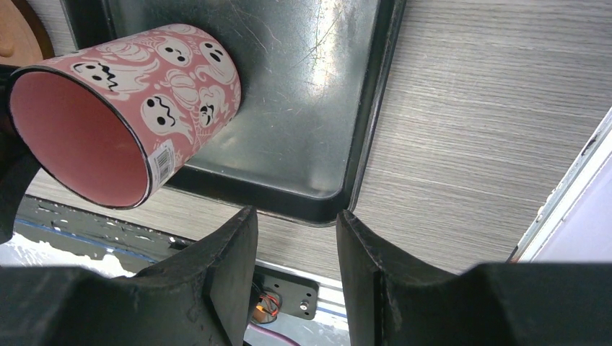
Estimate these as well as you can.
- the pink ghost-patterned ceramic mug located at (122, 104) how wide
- The true width of the pink ghost-patterned ceramic mug located at (122, 104) is 8.8 cm.
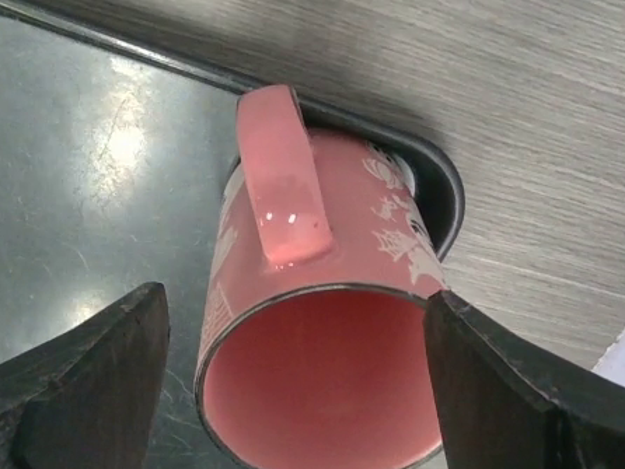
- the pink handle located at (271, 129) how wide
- The true width of the pink handle located at (271, 129) is 1.9 cm.
